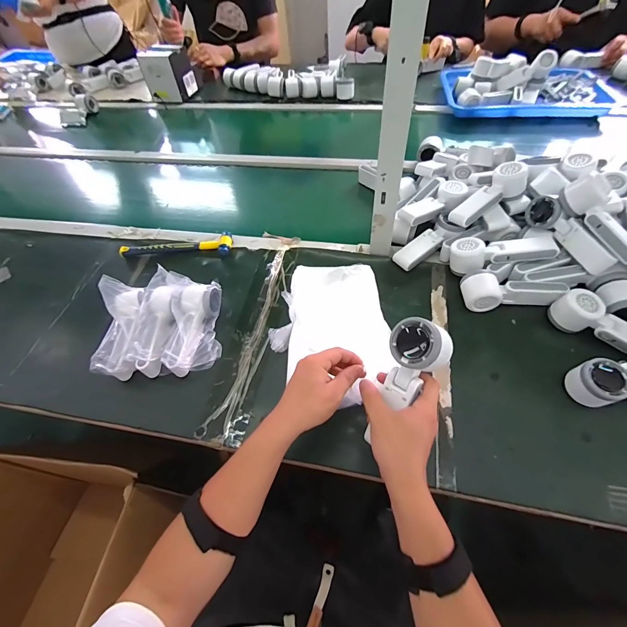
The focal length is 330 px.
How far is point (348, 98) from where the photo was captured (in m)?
1.127

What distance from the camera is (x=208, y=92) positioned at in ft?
4.363

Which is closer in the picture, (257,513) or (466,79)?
(257,513)

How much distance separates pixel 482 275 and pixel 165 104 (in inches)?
49.08

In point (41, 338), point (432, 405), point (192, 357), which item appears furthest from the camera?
point (41, 338)

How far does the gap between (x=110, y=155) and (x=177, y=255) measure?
2.022 ft

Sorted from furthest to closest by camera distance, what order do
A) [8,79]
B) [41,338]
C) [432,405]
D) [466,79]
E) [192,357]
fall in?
[8,79], [466,79], [41,338], [192,357], [432,405]

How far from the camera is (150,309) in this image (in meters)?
0.564

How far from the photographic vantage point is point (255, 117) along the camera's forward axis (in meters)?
1.697

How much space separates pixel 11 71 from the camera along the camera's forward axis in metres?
1.414

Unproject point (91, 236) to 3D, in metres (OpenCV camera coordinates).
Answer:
(-0.531, -0.185, 0.778)

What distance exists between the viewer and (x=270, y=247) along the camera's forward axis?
706mm

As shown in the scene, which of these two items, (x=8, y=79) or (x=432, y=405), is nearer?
(x=432, y=405)

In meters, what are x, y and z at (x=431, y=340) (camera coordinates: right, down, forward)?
(0.128, 0.029, 0.352)

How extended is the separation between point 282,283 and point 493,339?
15.17 inches

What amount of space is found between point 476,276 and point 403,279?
12.6 cm

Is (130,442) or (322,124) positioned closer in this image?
(130,442)

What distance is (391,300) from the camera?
1.936ft

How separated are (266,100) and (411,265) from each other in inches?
36.80

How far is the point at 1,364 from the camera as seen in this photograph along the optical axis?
0.570 metres

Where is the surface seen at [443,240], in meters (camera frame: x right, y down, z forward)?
(0.253, -0.142, 0.634)

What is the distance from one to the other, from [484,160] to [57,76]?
1732mm

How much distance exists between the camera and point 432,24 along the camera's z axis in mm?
1298
